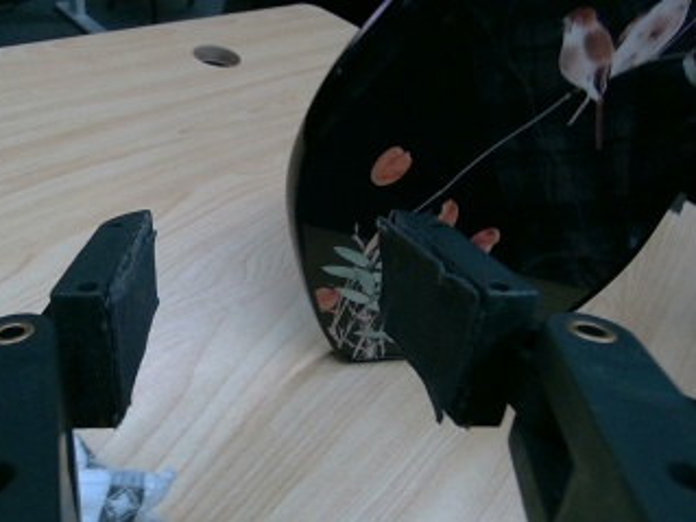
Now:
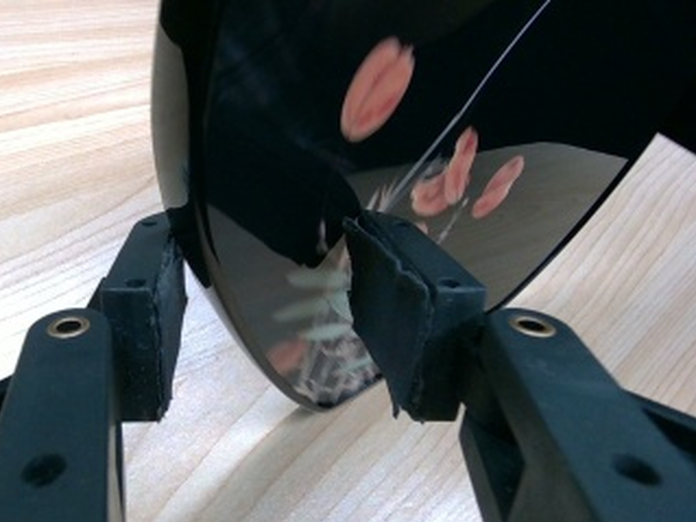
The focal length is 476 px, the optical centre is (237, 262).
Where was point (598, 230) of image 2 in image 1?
hidden
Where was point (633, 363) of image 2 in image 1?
hidden
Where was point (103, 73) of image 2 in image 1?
[135, 123]
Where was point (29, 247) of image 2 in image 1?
hidden
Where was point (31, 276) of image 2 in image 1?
hidden
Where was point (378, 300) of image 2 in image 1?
on the gripper
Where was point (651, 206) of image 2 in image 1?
hidden
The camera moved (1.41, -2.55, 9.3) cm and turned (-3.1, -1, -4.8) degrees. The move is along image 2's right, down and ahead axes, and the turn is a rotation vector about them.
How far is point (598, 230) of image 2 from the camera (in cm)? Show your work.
In image 1: hidden, so can't triangulate
Depth ≈ 28.7 cm
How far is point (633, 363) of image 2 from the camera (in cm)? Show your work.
In image 1: hidden, so can't triangulate
Depth ≈ 22.2 cm
